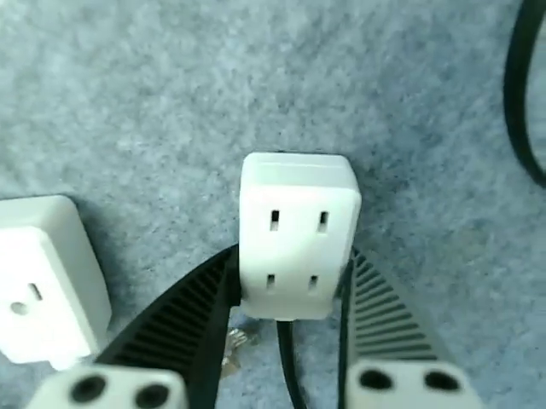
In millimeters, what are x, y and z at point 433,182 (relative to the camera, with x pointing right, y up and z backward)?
(49, 7, -118)

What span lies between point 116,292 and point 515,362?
6.72 inches

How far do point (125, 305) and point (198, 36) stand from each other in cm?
9.4

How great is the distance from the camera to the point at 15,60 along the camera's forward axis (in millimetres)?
92

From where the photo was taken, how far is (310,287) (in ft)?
0.370

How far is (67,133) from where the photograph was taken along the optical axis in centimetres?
10.2

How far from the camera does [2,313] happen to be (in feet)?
0.347

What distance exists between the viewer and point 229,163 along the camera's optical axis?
4.31 inches

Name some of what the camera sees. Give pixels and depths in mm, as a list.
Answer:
- white outlet socket (299, 216): 96 mm

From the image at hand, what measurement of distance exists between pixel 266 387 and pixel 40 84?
0.466 ft

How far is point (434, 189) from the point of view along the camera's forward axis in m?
0.119

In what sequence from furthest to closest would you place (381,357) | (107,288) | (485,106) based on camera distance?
(107,288) > (485,106) > (381,357)

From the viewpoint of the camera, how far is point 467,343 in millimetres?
161

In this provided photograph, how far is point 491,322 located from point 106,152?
15.5 centimetres

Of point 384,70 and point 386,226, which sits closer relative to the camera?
point 384,70

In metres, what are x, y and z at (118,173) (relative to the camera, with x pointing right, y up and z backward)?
(-0.044, 0.009, -0.109)

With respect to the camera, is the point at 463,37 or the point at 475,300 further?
the point at 475,300

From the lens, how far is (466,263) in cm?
13.7
